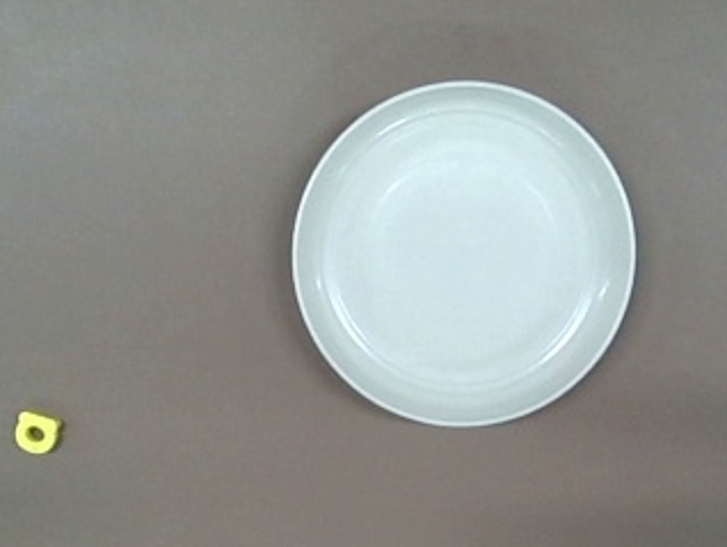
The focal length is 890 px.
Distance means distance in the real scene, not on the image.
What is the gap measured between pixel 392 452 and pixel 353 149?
0.612 feet

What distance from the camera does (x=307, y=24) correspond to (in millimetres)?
533

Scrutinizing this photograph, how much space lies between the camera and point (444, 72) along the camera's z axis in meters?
0.530

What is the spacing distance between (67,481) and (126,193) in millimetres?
188

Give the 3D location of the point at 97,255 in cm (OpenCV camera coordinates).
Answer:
(-16.1, -1.0, 55.2)

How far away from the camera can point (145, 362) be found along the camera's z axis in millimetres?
556

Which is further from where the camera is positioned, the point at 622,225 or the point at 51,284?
the point at 51,284

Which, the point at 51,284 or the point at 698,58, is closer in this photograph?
the point at 698,58

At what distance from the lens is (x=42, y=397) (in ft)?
1.844

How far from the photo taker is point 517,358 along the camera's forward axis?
535 millimetres

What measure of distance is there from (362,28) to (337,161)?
79 millimetres

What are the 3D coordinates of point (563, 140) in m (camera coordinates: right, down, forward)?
(0.115, -0.075, 0.511)

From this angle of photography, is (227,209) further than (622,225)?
Yes

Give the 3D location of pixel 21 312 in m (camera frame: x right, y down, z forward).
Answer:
(-0.210, 0.025, 0.558)

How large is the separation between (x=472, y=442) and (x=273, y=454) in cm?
12.6

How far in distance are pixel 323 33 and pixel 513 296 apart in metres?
0.189

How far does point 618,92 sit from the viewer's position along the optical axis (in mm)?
525

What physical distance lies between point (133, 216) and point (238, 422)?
14.0cm

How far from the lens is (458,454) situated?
0.549 metres

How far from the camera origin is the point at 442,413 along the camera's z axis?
52.9 centimetres

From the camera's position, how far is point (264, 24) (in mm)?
534
